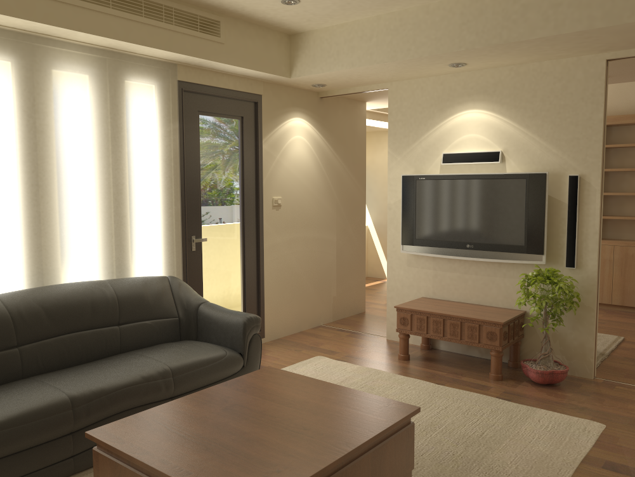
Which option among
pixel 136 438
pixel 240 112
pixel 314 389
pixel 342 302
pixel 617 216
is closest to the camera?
pixel 136 438

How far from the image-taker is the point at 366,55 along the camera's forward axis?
15.8 feet

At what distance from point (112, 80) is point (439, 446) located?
11.3 feet

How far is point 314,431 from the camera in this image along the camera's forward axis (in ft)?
8.29

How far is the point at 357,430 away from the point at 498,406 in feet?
6.27

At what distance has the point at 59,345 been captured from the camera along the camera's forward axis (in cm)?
357

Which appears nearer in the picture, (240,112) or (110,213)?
(110,213)

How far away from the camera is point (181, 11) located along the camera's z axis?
4.37 metres

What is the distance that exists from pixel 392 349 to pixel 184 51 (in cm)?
327

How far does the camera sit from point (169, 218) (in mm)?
4705

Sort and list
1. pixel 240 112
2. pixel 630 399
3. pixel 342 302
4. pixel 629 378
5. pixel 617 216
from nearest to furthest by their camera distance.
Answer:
1. pixel 630 399
2. pixel 629 378
3. pixel 240 112
4. pixel 342 302
5. pixel 617 216

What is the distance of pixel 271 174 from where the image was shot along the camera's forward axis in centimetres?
566

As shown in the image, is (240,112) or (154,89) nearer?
(154,89)

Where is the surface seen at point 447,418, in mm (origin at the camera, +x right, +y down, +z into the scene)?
(885, 1222, 3830)

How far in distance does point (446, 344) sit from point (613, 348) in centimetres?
160

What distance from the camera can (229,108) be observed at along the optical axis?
17.1 feet

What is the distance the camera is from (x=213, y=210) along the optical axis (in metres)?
5.17

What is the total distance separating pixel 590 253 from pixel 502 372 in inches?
48.2

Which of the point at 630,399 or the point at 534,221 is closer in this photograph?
the point at 630,399

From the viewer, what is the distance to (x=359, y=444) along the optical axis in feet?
7.87

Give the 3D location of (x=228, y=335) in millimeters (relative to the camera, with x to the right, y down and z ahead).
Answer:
(-654, 709, 4115)

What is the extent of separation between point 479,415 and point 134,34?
3622 mm

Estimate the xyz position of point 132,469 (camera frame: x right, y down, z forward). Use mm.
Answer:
(-769, 962, 2347)
